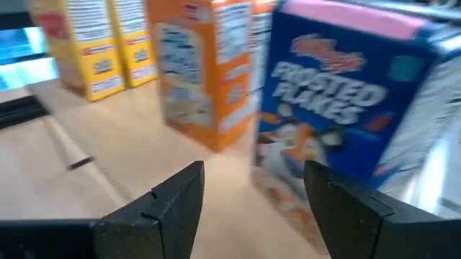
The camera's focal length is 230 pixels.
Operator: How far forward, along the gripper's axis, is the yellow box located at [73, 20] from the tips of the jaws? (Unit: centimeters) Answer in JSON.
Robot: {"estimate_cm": 14.3}
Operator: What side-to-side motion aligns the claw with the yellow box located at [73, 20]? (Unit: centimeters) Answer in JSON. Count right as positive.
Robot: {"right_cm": -16.3}
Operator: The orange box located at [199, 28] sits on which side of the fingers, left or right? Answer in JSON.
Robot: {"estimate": "left"}
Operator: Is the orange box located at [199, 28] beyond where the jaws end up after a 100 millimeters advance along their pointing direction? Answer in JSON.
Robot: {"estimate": false}
